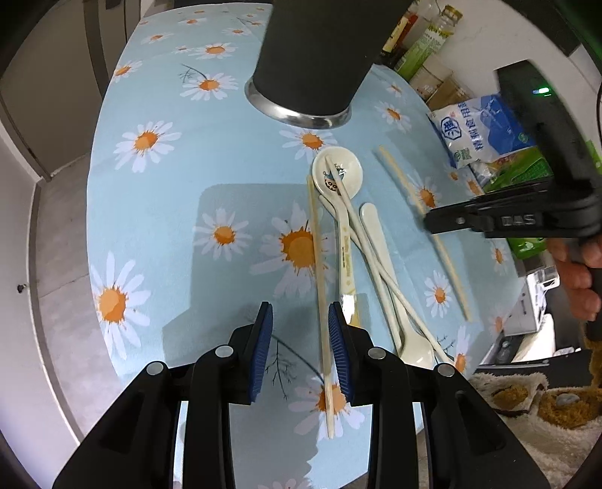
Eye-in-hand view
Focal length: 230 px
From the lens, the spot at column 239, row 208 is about 6 in away.
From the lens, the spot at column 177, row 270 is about 5 in away.
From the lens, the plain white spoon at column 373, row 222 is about 7 in away.
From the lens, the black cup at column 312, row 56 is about 5 in away.
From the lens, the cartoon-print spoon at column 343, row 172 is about 7 in away.
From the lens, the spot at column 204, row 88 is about 7 in away.
